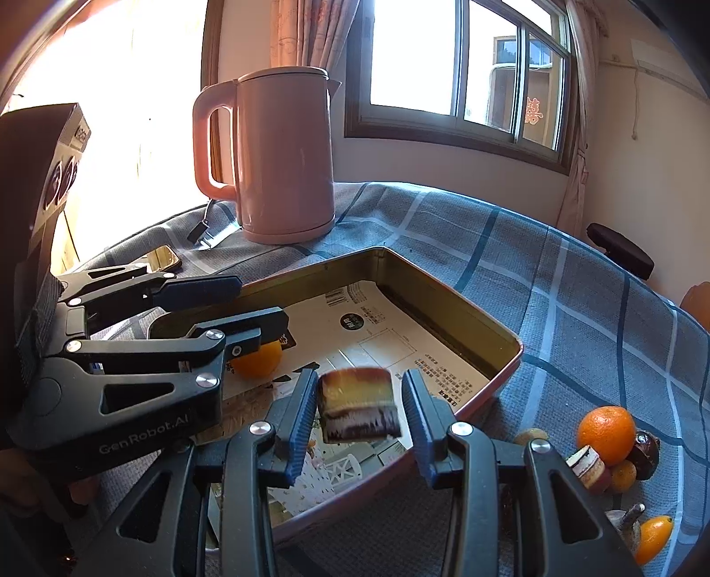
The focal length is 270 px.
> In this photo, does the spot at 370,109 lie less than 220 cm from the point the shot was taken from?
yes
> In this photo, does the spot at 479,372 lie less than 12 cm from the point the shot was taken from?
no
> In this photo, does the spot at 534,235 lie less than 13 cm from the point the shot was taken from?
no
> In this photo, does the spot at 361,196 lie less than 67 cm from the point the shot was taken from?
yes
> In this photo, does the spot at 467,230 lie less than 80 cm from the point the shot was taken from?
yes
> In this photo, does the spot at 504,135 lie less than 83 cm from the point the shot was taken from?
no
